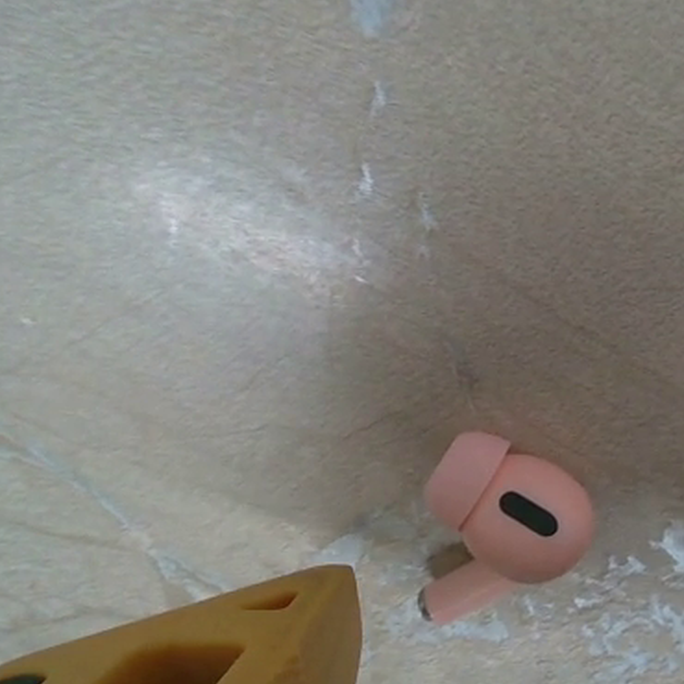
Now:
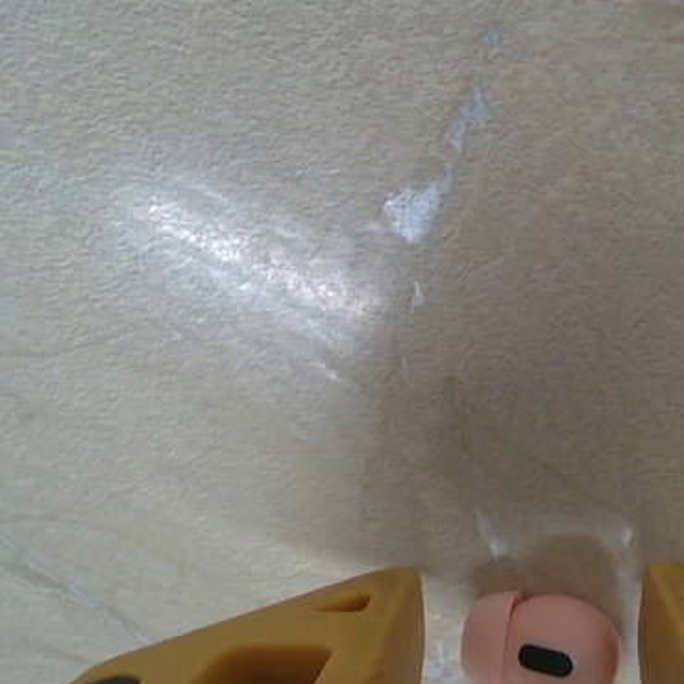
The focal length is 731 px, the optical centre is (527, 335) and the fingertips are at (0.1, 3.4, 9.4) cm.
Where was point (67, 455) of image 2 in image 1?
[22, 299]
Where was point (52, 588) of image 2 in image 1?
[13, 452]
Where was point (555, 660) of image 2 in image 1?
[540, 518]
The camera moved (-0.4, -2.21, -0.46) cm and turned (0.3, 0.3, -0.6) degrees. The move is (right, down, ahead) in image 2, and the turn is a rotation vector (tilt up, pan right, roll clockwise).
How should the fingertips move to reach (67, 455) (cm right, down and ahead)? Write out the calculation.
Same point in image 1: (22, 299)
Lens distortion: small
Without the rotation = (22, 299) rotated by (-0.3, -0.3, 0.6) degrees = (17, 297)
Parallax in y = 297 - 455 = -158 px
Pixels from centre = 297 - 335 = -38 px
Depth = (focal length * move down - pixels from centre * move ahead) / parallax = (731 * (-2.21) - (-38) * (-0.46)) / (-158) = (-1615.51 - 17.48) / (-158) = -1632.99 / (-158) = 10.3 cm
Right of the camera = (x - centre x) * depth / focal length = (67 - 527) * 10.3 / 731 = -6.5 cm
Down from the camera = (y - centre y) * depth / focal length = (455 - 335) * 10.3 / 731 = 1.7 cm
Offset = (right, down, depth) - fingertips = (-6.5, 1.7, 10.3) - (0.1, 3.4, 9.4) = (-6.6, -1.7, 0.9) cm
Would closing now pinch that exact spot? no
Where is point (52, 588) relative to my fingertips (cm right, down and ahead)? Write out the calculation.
Same point in image 1: (13, 452)
Lens distortion: small
Without the rotation = (13, 452) rotated by (-0.3, -0.3, 0.6) degrees = (6, 451)
Parallax in y = 451 - 588 = -137 px
Pixels from centre = 451 - 335 = 116 px
Depth = (focal length * move down - pixels from centre * move ahead) / parallax = (731 * (-2.21) - 116 * (-0.46)) / (-137) = (-1615.51 - (-53.36)) / (-137) = -1562.15 / (-137) = 11.4 cm
Right of the camera = (x - centre x) * depth / focal length = (52 - 527) * 11.4 / 731 = -7.4 cm
Down from the camera = (y - centre y) * depth / focal length = (588 - 335) * 11.4 / 731 = 3.9 cm
Offset = (right, down, depth) - fingertips = (-7.4, 3.9, 11.4) - (0.1, 3.4, 9.4) = (-7.5, 0.5, 2.0) cm
Would closing now pinch that exact spot? no
